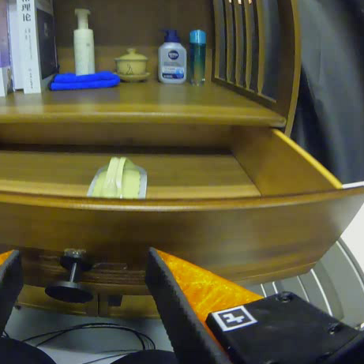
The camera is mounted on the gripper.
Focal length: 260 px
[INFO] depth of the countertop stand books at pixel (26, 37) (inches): 12.7
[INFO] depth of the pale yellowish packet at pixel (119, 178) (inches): 12.2
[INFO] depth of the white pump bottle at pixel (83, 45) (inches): 16.8
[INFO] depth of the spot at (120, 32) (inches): 20.0
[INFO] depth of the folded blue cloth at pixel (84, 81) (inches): 16.6
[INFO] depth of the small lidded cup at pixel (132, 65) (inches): 18.8
